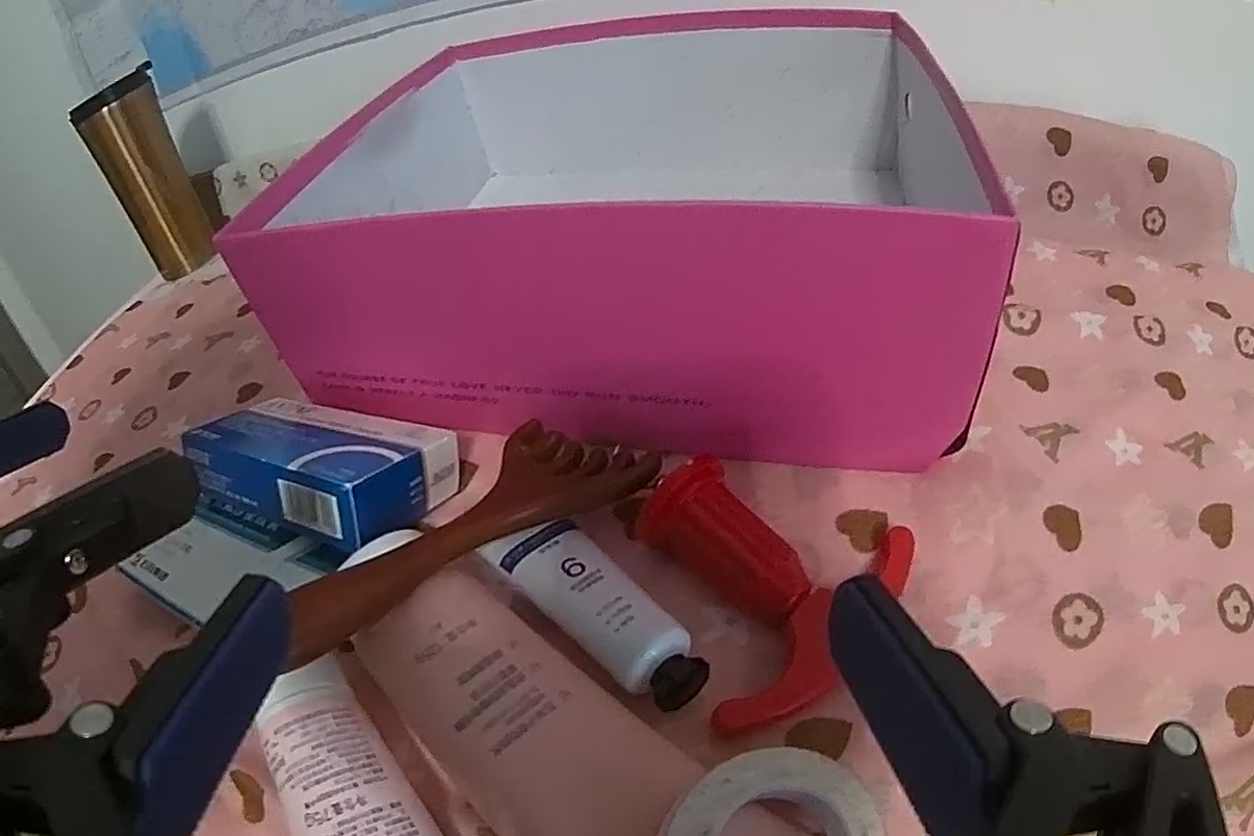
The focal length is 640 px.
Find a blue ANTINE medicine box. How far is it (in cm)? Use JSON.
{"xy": [347, 477], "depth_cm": 20.1}
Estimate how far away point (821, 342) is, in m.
0.177
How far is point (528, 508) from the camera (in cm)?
20.3
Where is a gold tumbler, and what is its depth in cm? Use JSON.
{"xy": [121, 125], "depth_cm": 41.0}
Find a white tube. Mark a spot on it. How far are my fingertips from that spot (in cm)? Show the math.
Where the fingertips would meet: at (560, 578), depth ≈ 12.9 cm
White tube: at (555, 562), depth ≈ 19.5 cm
Ahead = object depth − fingertip depth = 19.5 − 12.9 = 6.6 cm
Right of the fingertips ≈ -0.1 cm
Down from the fingertips ≈ 1.4 cm
Total distance = √(ahead² + right² + down²) = √(6.6² + (-0.1)² + 1.4²) = 6.7 cm
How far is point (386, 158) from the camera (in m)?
0.343
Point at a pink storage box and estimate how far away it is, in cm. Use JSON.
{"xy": [734, 233], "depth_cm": 16.2}
